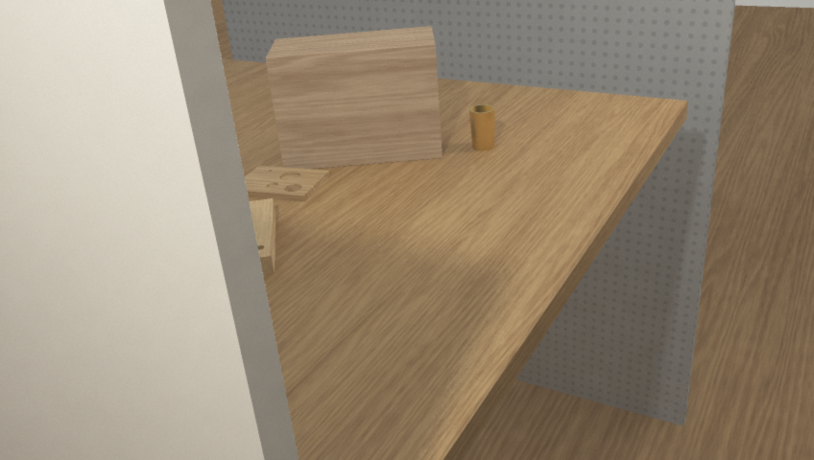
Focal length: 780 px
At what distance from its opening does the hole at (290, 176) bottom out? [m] 0.004 m
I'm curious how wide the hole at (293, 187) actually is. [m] 0.021 m
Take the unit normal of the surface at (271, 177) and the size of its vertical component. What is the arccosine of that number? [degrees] 0°
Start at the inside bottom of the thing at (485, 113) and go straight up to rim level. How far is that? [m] 0.049 m
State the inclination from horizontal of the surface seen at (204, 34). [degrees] 90°
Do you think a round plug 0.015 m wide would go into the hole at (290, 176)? yes
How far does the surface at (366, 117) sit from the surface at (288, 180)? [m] 0.124 m
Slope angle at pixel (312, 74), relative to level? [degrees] 90°
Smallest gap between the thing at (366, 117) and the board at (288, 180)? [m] 0.005 m
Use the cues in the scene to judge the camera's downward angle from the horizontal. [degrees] 28°
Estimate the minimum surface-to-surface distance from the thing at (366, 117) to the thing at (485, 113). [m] 0.039 m
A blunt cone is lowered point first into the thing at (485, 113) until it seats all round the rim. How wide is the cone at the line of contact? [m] 0.028 m
